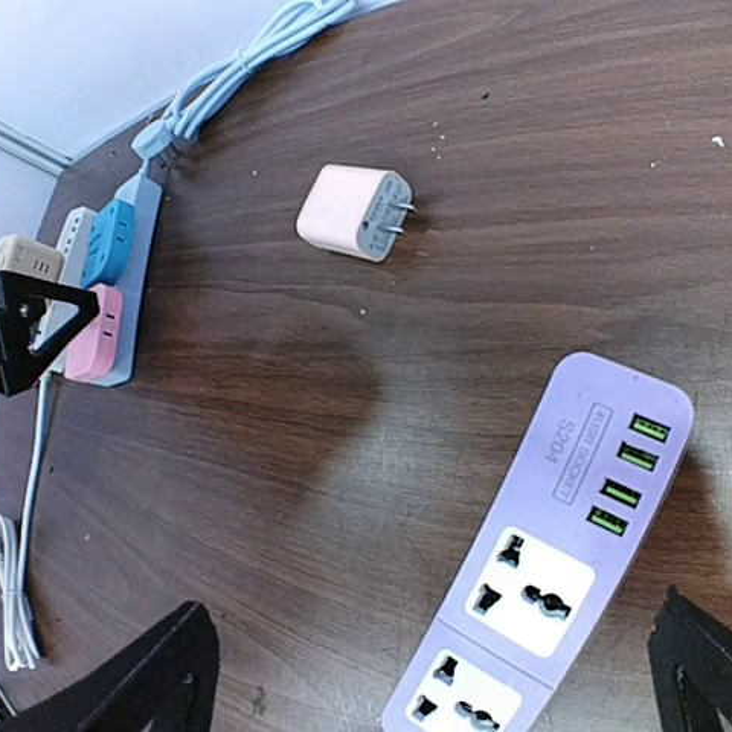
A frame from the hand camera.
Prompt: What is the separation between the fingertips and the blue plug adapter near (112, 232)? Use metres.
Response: approximately 0.349 metres

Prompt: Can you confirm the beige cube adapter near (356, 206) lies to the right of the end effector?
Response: no

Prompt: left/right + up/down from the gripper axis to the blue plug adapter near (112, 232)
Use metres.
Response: 0.227 metres to the left, 0.046 metres up

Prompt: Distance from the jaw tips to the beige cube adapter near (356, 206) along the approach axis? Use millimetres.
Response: approximately 177 millimetres

